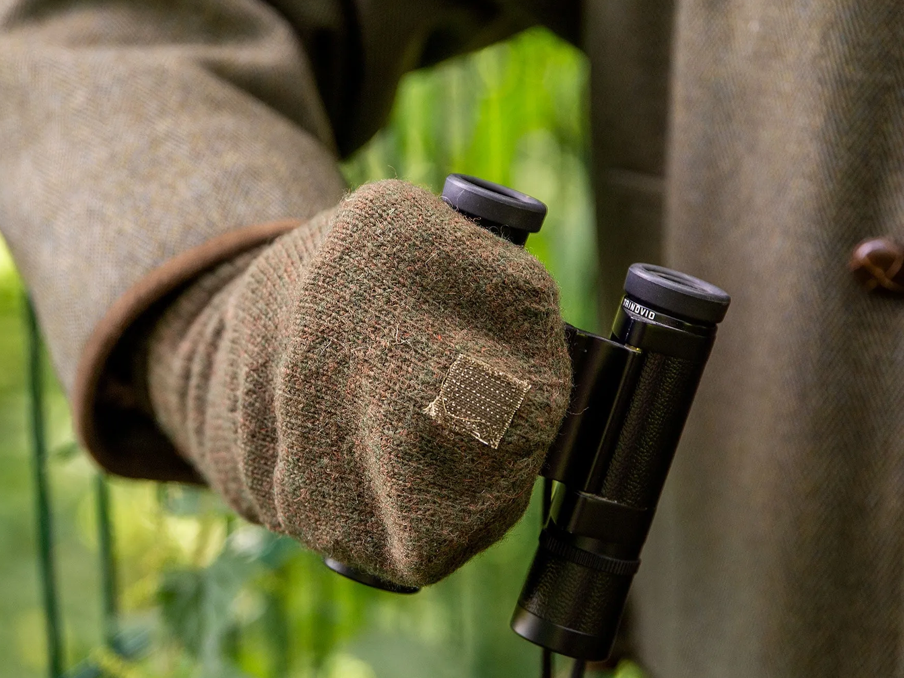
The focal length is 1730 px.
Operator: how wide would u say the compact binoculars at pixel (600, 436) is
Tell me briefly.
Robot: Side to side, the width of the compact binoculars at pixel (600, 436) is about 0.104 m.
Operator: How wide is the wool mitten from the gripper's point of view? Tell me briefly.
Robot: The real width of the wool mitten is roughly 0.112 m.
Operator: How far does the wool mitten lie from the point of view of this shot? Tell me briefly.
Robot: The estimated depth of the wool mitten from the camera is 0.464 m.
Operator: Please report the distance between the lens and the compact binoculars at pixel (600, 436). Tell me briefly.
Robot: From the viewpoint of this photo, the compact binoculars at pixel (600, 436) is 0.492 m away.
